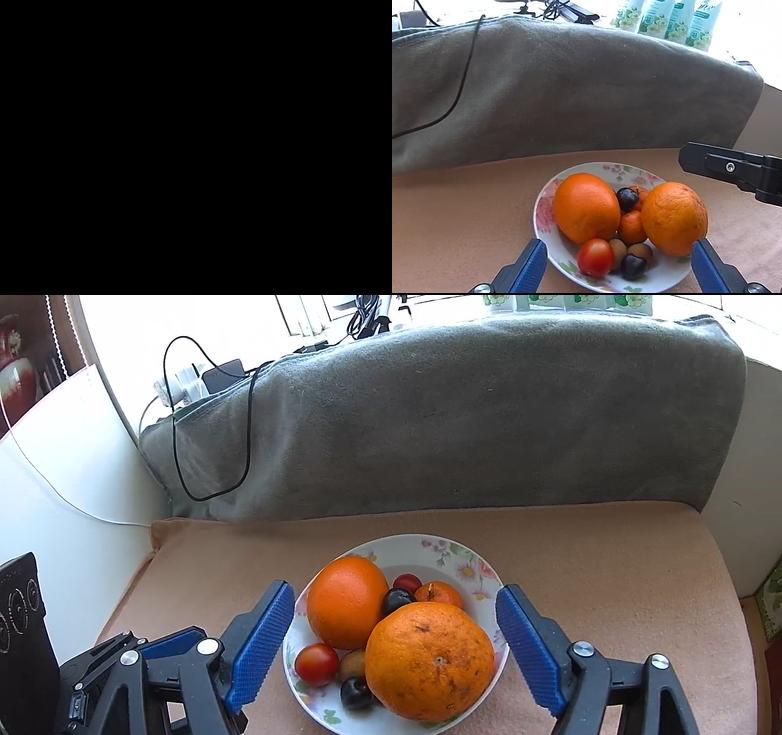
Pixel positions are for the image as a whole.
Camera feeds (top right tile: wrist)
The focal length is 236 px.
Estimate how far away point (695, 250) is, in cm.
11.0
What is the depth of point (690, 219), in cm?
19.1
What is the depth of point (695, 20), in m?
0.447
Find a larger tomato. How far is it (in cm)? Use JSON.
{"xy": [596, 257], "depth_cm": 18.4}
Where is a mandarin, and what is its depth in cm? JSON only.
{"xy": [632, 227], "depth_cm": 22.9}
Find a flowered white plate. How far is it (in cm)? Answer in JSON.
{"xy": [664, 272], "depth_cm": 21.1}
